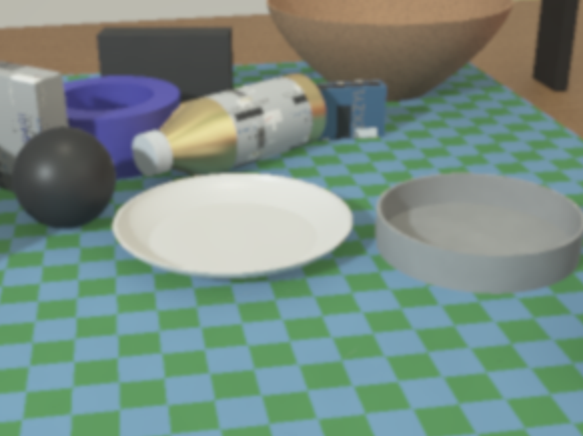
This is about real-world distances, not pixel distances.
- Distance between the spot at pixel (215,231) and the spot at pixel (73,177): 10 cm
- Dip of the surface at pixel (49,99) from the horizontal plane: 90°
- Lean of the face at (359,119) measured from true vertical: 0°
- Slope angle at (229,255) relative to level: 0°
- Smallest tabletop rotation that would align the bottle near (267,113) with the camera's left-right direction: 44°
